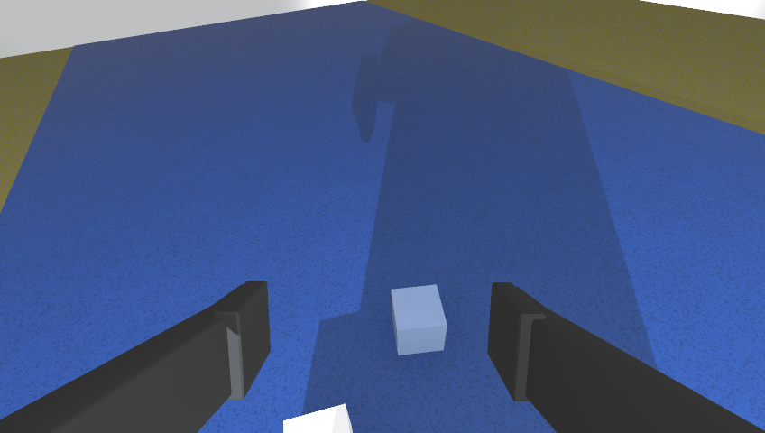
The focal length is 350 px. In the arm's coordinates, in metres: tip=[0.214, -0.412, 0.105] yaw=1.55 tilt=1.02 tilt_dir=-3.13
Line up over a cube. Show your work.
Cube: at (418, 319)
Spot straight below the gripper: (389, 432)
Error right in the picture: about 0.018 m
Error up in the picture: about 0.050 m
Picture right, in the arm's axes = (cos(yaw), sin(yaw)) = (cos(1.55), sin(1.55)) = (0.021, 1.000)
Picture up, in the arm's axes = (-sin(yaw), cos(yaw)) = (-1.000, 0.021)
Move = error right * picture right + error up * picture up = 0.018 * (0.021, 1.000) + 0.050 * (-1.000, 0.021) = (-0.050, 0.019) m
Target = tip + move = (0.214, -0.412) + (-0.050, 0.019) = (0.164, -0.393) m
Distance to move = sqrt((-0.050)^2 + 0.019^2) = 0.053 m
Lined up already (within 0.02 m)? 0.053 >= 0.02, so no
